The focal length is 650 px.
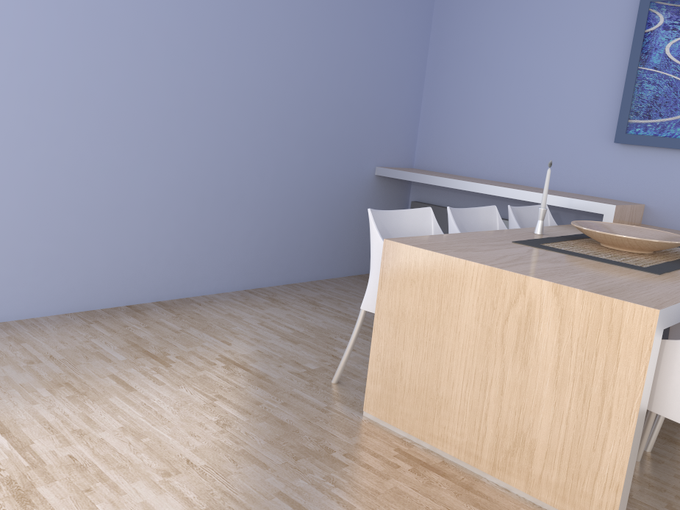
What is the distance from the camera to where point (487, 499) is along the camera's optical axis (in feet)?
6.86

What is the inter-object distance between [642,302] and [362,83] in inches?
125

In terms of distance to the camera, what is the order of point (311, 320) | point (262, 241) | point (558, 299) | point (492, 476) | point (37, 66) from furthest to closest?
point (262, 241) → point (311, 320) → point (37, 66) → point (492, 476) → point (558, 299)

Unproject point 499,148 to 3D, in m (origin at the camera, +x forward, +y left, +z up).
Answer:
(4.70, -1.15, 0.77)

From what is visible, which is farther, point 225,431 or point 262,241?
point 262,241

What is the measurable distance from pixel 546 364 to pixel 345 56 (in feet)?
9.92

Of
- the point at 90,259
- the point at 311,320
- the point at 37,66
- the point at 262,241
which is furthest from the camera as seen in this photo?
the point at 262,241

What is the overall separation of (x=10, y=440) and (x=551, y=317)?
1.78 metres

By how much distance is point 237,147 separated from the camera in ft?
13.1

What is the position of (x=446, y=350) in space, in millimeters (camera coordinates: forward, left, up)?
(2296, -375, -335)

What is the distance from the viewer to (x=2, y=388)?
2.50 meters

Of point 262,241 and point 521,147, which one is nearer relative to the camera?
point 262,241

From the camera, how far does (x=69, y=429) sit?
2245 mm

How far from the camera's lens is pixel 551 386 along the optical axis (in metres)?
2.03

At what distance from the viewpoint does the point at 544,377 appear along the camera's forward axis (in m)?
2.04

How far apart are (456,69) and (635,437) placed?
11.8 feet

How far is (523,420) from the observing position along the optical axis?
210 centimetres

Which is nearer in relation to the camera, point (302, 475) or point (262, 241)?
point (302, 475)

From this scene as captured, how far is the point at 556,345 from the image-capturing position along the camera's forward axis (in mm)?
2008

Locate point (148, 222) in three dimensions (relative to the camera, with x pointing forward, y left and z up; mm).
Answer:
(3652, 1074, 183)

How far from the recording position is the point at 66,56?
3.15 meters

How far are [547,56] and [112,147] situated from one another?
289cm

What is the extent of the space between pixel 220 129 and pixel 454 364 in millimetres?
2237
